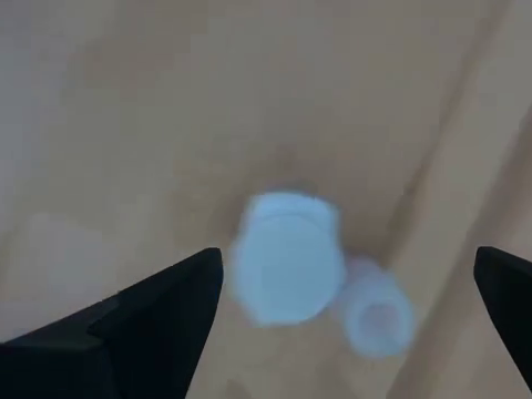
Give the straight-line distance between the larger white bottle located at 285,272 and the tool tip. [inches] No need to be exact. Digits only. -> 1
